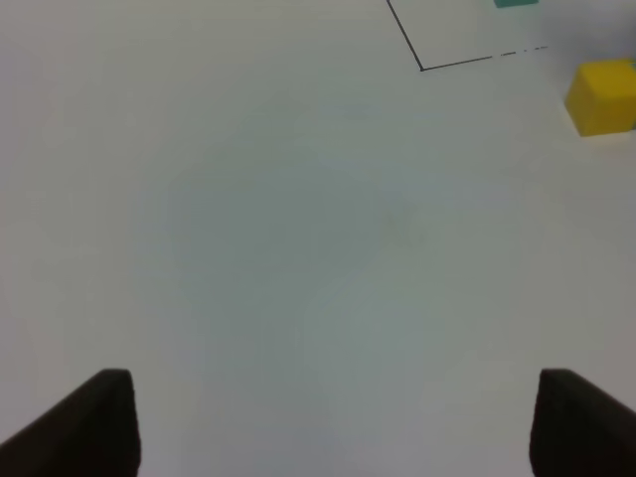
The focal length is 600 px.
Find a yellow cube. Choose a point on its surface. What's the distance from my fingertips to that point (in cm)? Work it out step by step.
Where the fingertips would meet: at (340, 389), depth ≈ 12.4 cm
Yellow cube: at (601, 96), depth ≈ 46.7 cm
Ahead = object depth - fingertip depth = 46.7 - 12.4 = 34.3 cm
Right of the fingertips ≈ 21.0 cm
Down from the fingertips ≈ -14.2 cm
Total distance = √(ahead² + right² + down²) = √(34.3² + 21.0² + (-14.2)²) = 42.7 cm
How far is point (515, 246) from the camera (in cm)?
41.9
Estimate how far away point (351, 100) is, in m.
0.520
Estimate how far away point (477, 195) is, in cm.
45.0
